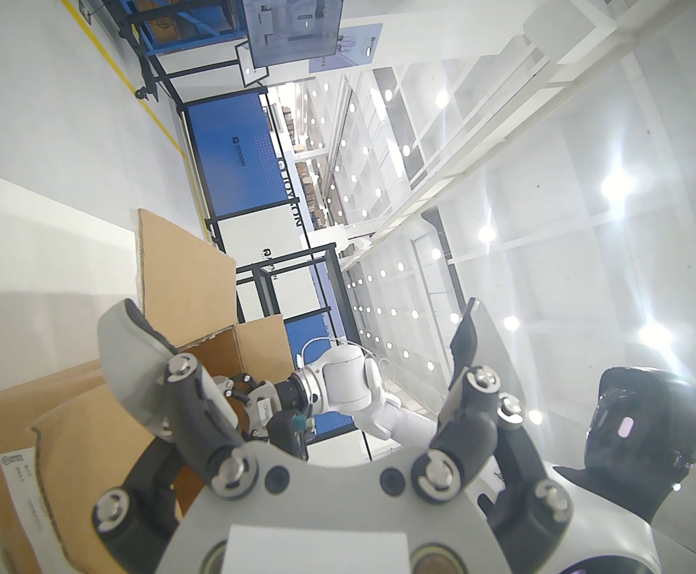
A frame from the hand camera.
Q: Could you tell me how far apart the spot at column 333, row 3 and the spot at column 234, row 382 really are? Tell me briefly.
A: About 2.95 meters.
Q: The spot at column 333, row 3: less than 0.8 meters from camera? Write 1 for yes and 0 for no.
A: 0
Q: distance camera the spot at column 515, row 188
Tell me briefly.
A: 4.41 meters or so.
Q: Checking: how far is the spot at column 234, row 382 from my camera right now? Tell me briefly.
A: The depth is 0.39 meters.
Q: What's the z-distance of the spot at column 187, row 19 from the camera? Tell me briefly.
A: I'd say 2.07 meters.
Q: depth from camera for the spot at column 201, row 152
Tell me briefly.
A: I'd say 3.01 meters.
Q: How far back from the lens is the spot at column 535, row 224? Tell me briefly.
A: Maybe 4.24 meters.
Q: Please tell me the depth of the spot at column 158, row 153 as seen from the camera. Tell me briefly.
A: Maybe 2.23 meters.
